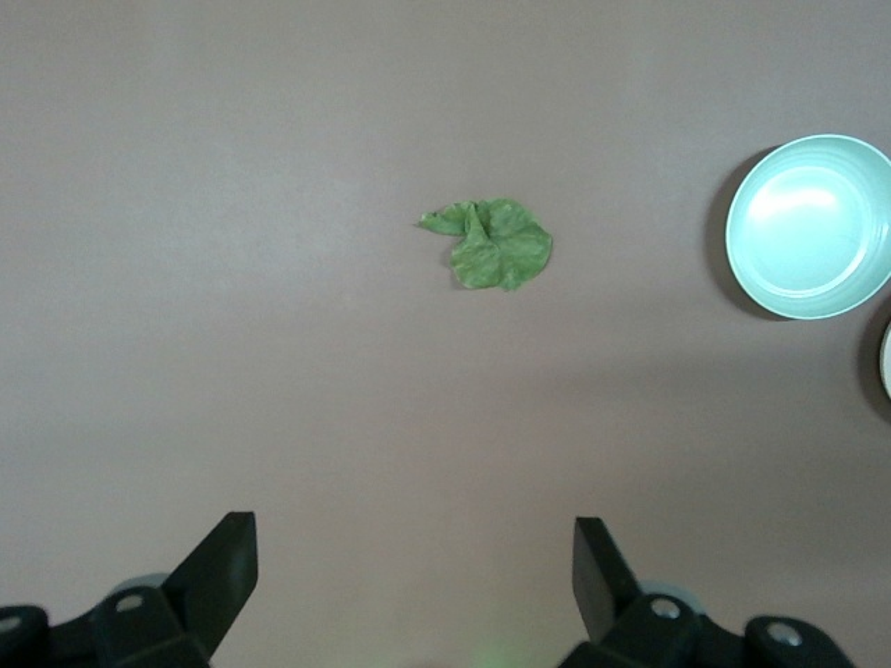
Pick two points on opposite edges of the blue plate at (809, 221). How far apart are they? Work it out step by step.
True size ~ 19.6 cm
Opposite edges: (808, 137), (808, 317)
Apparent size = 317 - 137 = 180 px
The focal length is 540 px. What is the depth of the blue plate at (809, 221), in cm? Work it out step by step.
Depth = focal length * true size / apparent size = 540 * 19.6 / 180 = 58.8 cm
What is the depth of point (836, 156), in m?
0.582
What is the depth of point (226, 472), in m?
0.666
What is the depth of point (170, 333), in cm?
64.0
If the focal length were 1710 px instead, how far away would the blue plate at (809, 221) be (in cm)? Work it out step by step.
Depth = focal length * true size / apparent size = 1710 * 19.6 / 180 = 186.2 cm
